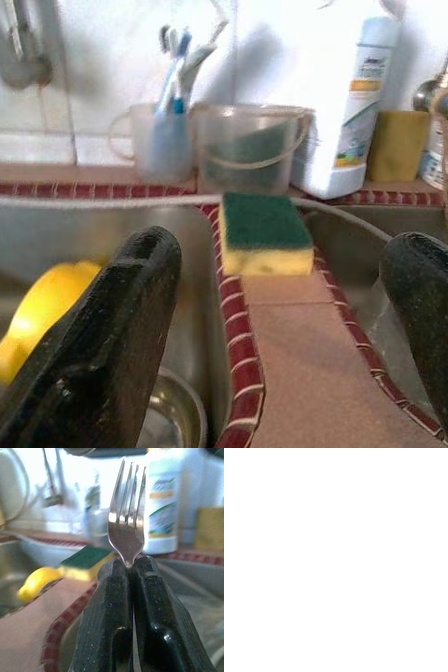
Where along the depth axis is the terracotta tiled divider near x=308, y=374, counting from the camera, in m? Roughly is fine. That's 0.20 metres.
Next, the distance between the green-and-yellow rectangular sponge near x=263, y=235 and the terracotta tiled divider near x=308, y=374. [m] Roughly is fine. It comes to 0.11 metres.
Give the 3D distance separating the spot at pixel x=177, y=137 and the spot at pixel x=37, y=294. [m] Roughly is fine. roughly 0.20 metres
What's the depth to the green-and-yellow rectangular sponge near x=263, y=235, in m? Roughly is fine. It's about 0.29 metres away.
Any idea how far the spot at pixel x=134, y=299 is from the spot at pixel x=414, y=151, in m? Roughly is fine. Straight line: 0.47 metres.
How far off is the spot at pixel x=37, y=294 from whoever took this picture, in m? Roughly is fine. Looks like 0.34 metres.
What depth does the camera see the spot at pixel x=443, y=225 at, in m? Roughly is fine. About 0.44 metres from the camera.
